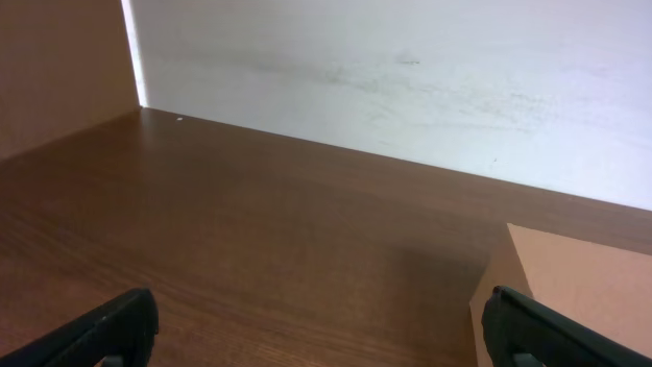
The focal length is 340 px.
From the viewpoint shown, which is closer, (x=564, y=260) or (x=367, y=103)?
(x=564, y=260)

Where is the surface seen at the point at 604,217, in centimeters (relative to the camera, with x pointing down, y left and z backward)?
(5.3, -43.2, -51.9)

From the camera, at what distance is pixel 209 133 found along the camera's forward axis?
0.638m

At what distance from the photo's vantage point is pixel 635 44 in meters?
0.455

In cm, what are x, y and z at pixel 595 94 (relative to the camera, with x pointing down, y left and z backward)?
(-13.2, -39.9, -49.5)

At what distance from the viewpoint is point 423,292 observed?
0.345 metres

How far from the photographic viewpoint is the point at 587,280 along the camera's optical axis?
233mm

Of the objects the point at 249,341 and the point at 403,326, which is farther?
the point at 403,326

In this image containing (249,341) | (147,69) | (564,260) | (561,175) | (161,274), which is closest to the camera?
(564,260)

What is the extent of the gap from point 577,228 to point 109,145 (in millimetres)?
734

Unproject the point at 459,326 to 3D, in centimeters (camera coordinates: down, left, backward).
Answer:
(13.3, -12.4, -31.3)

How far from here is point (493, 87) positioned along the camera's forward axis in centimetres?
52.7

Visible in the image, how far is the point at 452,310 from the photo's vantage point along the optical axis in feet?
1.079

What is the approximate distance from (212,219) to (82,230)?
0.449 ft

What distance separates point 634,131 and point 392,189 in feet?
1.227

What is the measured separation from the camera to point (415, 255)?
0.395m

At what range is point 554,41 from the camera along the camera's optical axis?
477mm

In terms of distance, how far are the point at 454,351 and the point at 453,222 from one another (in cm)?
20.7

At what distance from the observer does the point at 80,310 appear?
0.937 feet

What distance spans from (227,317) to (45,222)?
255 mm

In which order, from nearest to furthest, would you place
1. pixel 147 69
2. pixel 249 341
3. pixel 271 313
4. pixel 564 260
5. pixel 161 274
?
pixel 564 260, pixel 249 341, pixel 271 313, pixel 161 274, pixel 147 69

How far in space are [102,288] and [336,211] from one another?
27.2 cm
